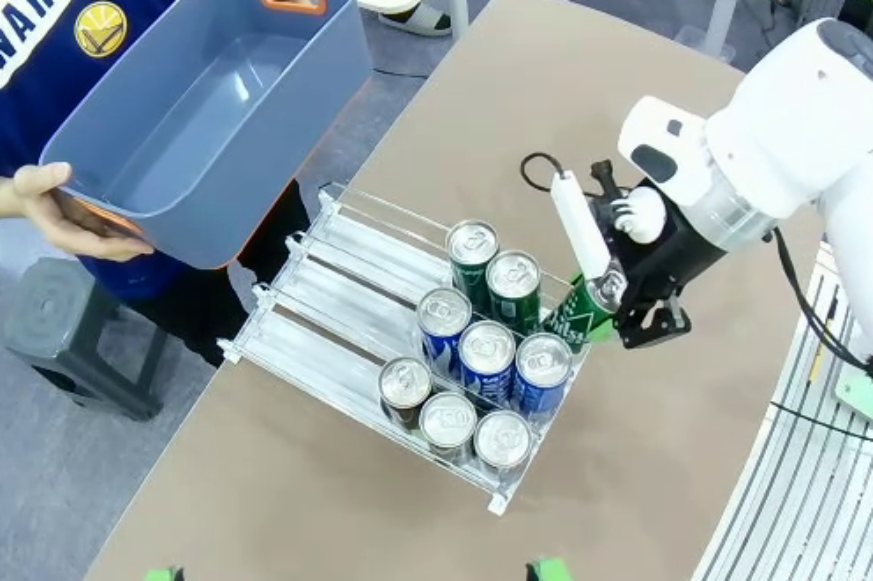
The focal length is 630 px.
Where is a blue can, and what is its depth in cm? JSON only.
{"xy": [486, 342], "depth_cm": 56.4}
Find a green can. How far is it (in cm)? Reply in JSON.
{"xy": [470, 242], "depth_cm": 58.2}
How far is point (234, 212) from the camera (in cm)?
48.4
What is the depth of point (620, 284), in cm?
46.8
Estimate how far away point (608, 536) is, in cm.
62.1
